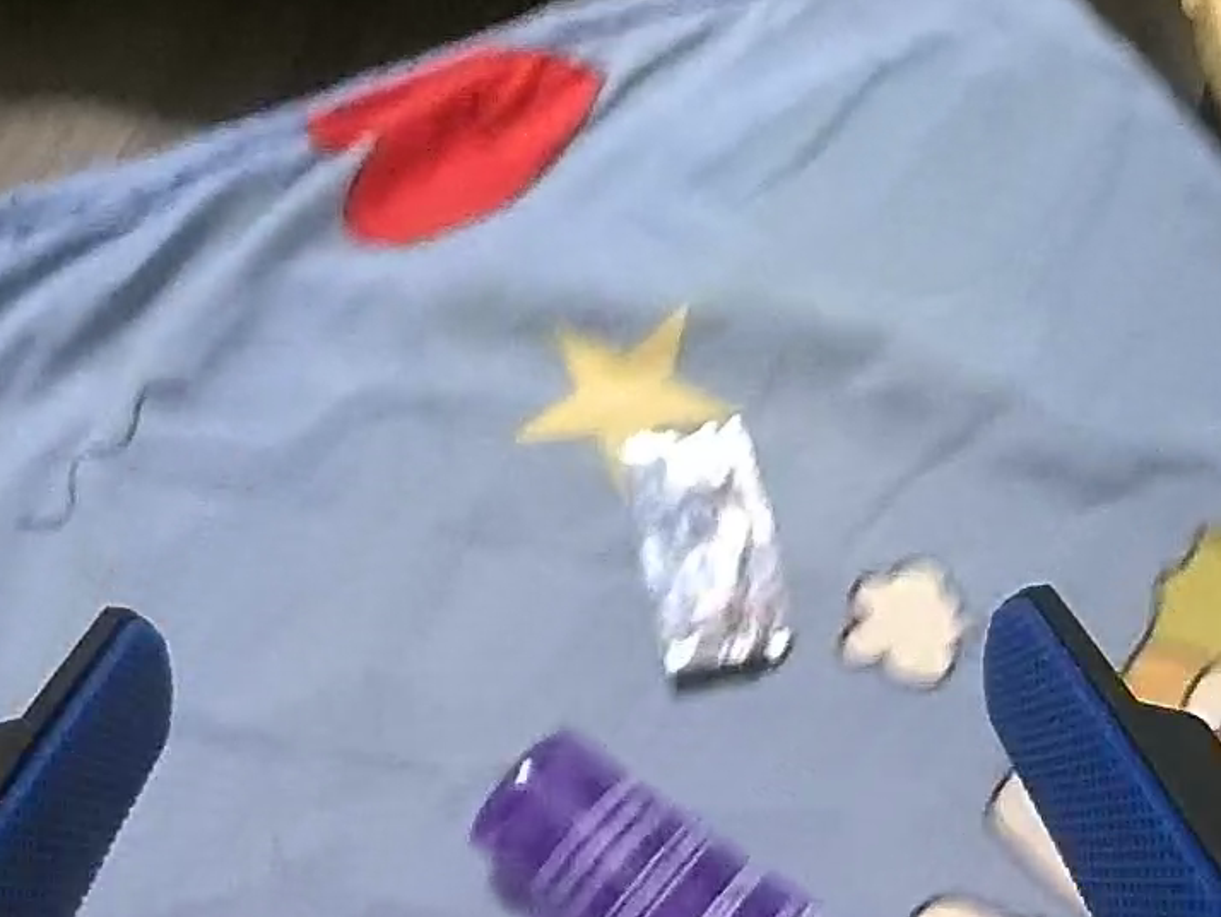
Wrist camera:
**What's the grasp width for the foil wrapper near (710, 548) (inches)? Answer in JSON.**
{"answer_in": 1.3}

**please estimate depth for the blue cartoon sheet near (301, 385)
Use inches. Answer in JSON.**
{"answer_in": 10.9}

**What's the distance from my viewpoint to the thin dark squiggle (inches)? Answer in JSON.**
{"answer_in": 10.1}

